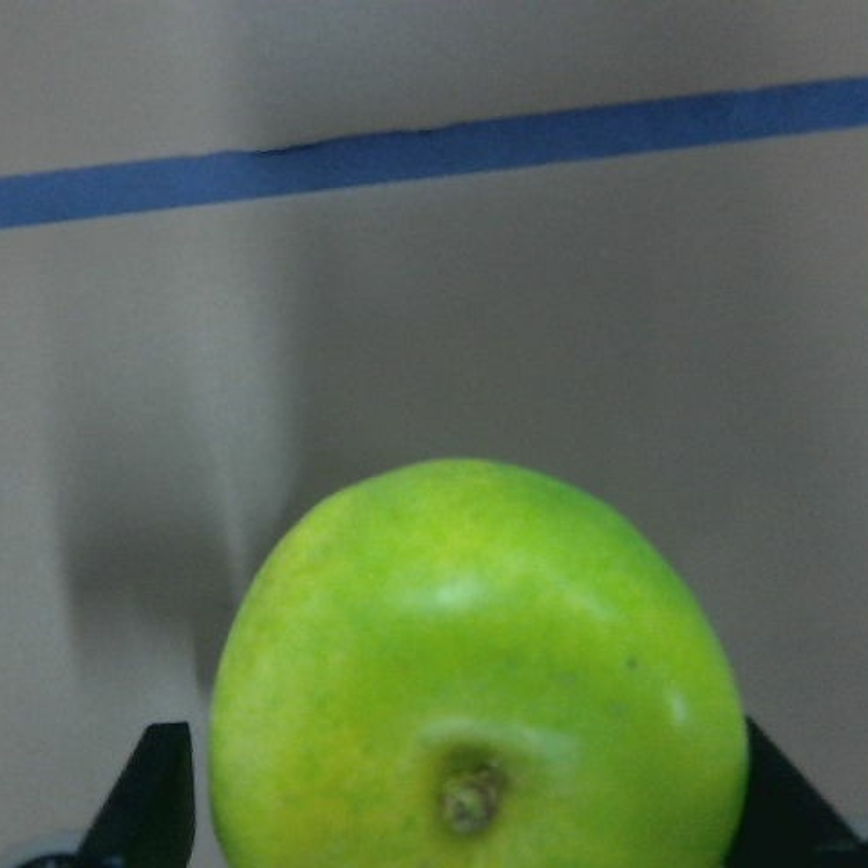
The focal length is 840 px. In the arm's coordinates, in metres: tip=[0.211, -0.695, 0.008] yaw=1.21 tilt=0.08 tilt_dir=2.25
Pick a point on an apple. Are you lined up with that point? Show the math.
Apple: at (476, 680)
Spot straight below the gripper: (442, 738)
Gap right in the image ~ 0.002 m
Gap up in the image ~ 0.024 m
Image right, in the arm's axes = (cos(yaw), sin(yaw)) = (cos(1.21), sin(1.21)) = (0.353, 0.936)
Image up, in the arm's axes = (-sin(yaw), cos(yaw)) = (-0.936, 0.353)
Move = gap right * image right + gap up * image up = 0.002 * (0.353, 0.936) + 0.024 * (-0.936, 0.353) = (-0.022, 0.010) m
Goal = tip + move = (0.211, -0.695) + (-0.022, 0.010) = (0.189, -0.685) m
Distance to move = sqrt((-0.022)**2 + 0.010**2) = 0.024 m
Lined up (within 0.02 m)? 0.024 >= 0.02, so no
